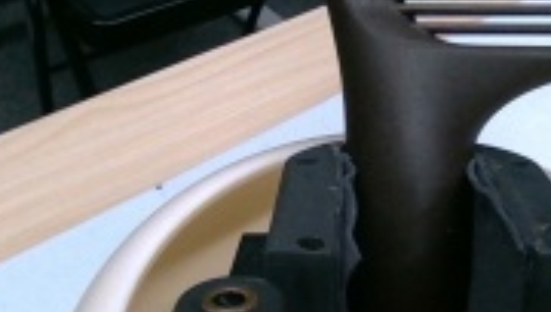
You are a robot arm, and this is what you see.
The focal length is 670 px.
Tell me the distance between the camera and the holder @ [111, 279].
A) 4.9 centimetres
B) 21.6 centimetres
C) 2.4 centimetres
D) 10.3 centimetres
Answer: D
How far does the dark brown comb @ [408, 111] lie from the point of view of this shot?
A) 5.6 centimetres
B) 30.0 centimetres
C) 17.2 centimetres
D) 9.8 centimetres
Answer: D
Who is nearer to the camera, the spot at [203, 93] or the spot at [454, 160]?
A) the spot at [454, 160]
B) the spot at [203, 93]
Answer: A
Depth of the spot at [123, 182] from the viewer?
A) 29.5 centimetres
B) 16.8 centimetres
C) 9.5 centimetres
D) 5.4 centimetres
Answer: A
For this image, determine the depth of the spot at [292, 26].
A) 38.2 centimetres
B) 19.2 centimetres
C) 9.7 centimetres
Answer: A
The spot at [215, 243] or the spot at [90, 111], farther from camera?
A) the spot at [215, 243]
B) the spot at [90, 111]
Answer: B
